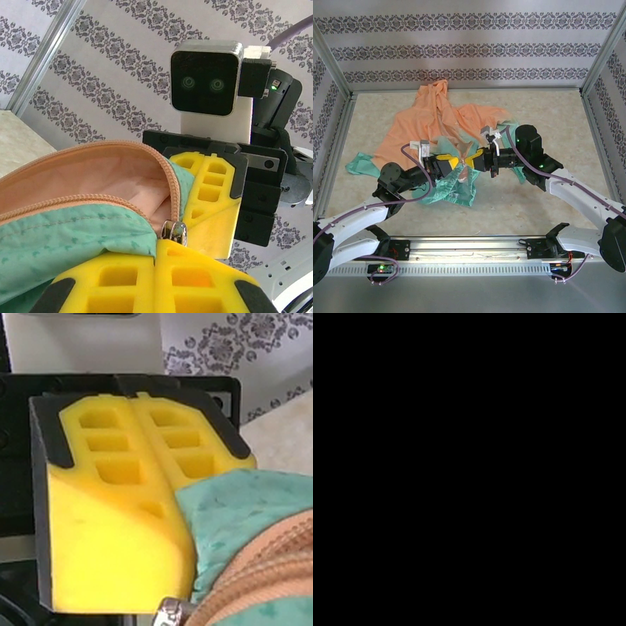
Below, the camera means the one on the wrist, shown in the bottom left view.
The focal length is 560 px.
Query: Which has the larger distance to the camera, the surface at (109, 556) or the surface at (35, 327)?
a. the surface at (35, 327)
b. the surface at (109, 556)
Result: a. the surface at (35, 327)
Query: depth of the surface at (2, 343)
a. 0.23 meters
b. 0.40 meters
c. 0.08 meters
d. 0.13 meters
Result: a. 0.23 meters
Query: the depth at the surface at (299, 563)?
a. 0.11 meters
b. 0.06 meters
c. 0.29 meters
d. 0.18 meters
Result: b. 0.06 meters
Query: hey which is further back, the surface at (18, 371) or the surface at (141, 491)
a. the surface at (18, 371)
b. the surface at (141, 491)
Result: a. the surface at (18, 371)
